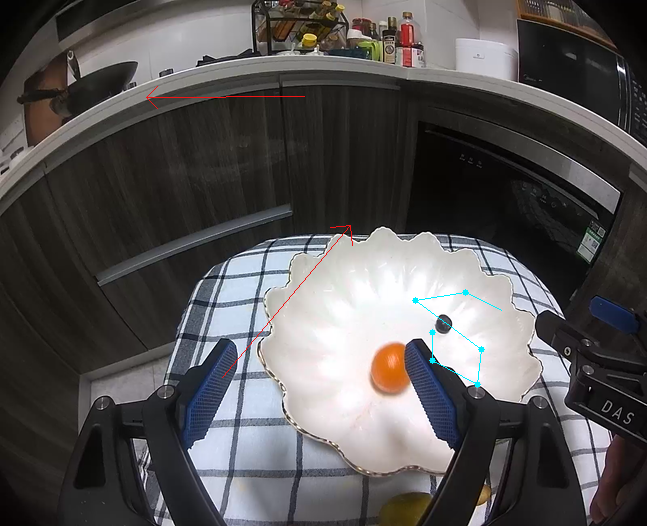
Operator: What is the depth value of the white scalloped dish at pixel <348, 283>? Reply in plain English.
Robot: 12.2 inches from the camera.
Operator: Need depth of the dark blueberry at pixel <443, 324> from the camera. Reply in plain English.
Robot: About 10.4 inches from the camera.
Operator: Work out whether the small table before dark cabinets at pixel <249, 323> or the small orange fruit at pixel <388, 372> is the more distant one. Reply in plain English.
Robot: The small table before dark cabinets.
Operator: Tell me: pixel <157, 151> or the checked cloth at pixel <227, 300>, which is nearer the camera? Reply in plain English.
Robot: The checked cloth at pixel <227, 300>, I think.
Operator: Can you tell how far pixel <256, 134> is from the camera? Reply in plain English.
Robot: Maybe 19.2 inches.
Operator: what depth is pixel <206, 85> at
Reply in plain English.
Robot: Roughly 14.1 inches from the viewpoint.
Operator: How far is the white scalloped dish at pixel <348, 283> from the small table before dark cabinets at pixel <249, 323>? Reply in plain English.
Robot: Around 5.2 inches.
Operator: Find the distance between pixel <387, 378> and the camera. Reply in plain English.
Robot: It's 8.1 inches away.
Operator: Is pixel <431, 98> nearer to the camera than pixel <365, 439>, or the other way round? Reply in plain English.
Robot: I'd say pixel <365, 439>.
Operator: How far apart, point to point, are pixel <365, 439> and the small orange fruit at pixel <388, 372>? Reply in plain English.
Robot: Straight line: 2.5 inches.
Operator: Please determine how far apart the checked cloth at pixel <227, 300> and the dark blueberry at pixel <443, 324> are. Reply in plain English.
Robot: approx 11.0 inches
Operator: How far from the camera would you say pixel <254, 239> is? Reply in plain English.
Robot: Somewhere near 25.7 inches.
